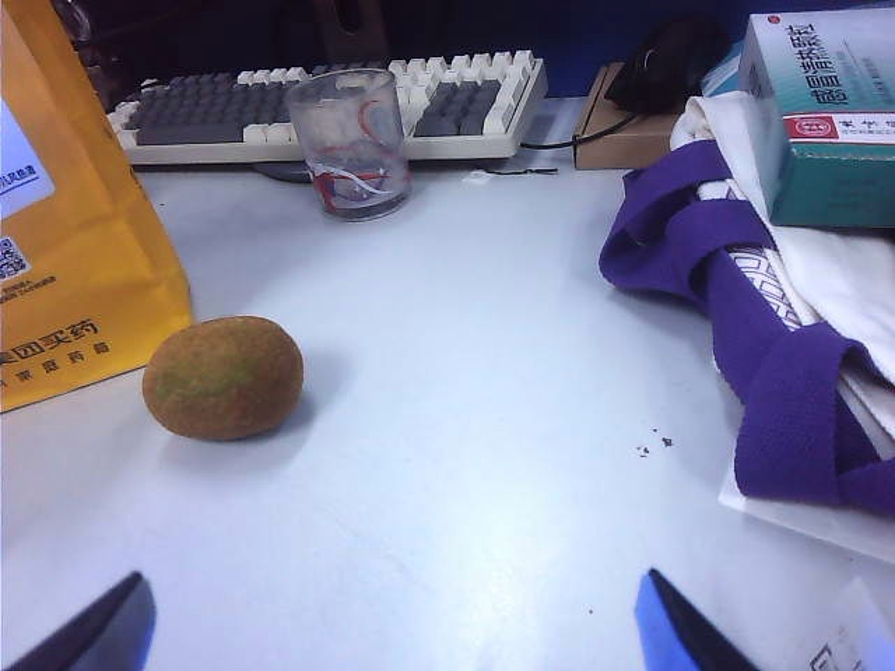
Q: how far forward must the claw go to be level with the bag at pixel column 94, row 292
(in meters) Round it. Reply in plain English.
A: To be level with the bag at pixel column 94, row 292, the gripper must still advance 0.23 m.
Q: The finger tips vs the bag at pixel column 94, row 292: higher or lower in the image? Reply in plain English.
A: In the image, the finger tips appear lower than the bag at pixel column 94, row 292.
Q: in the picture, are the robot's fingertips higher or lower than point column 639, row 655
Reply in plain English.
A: In the picture, the robot's fingertips appear higher than point column 639, row 655.
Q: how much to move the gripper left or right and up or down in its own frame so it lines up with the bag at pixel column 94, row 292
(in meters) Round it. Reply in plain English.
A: The in-plane displacement from the gripper axis to the bag at pixel column 94, row 292 amounts to 0.18 m left and 0.07 m down.
